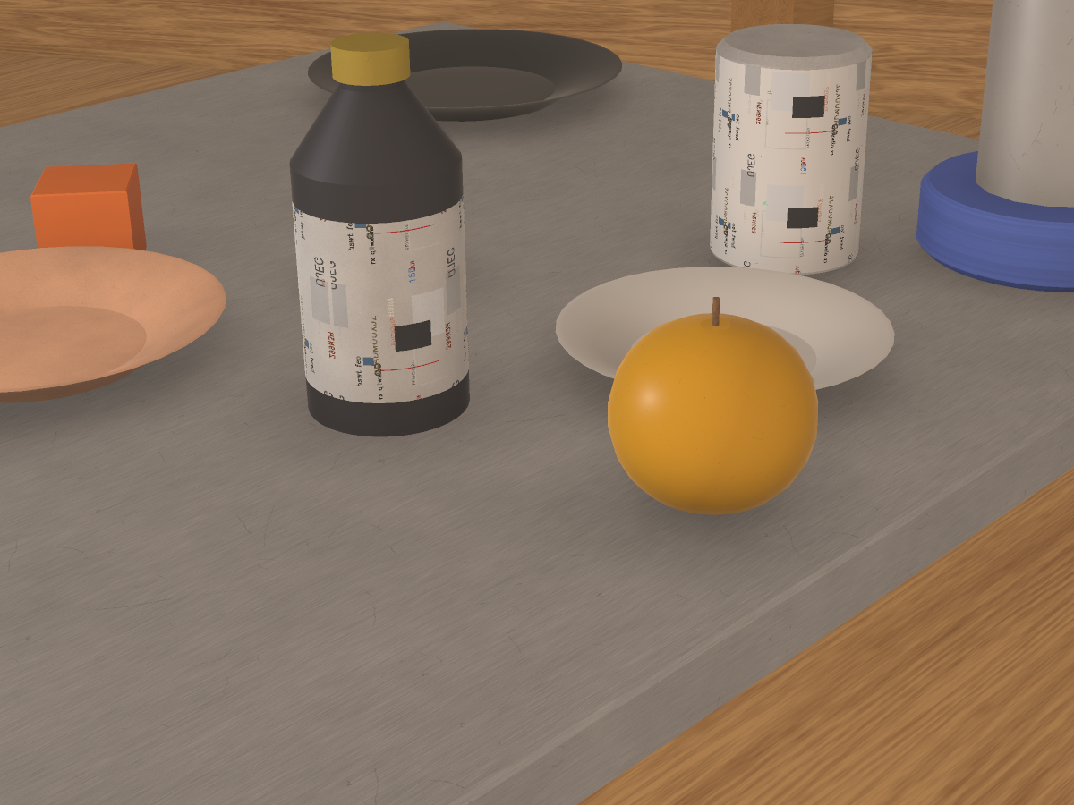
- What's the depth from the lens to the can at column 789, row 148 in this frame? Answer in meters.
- 0.823m
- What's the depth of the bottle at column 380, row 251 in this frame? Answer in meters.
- 0.672m
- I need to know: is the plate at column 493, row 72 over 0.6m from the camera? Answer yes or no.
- Yes
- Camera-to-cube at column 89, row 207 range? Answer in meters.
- 0.849m
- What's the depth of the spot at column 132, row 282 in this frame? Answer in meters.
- 0.831m
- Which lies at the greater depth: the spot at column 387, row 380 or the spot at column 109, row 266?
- The spot at column 109, row 266
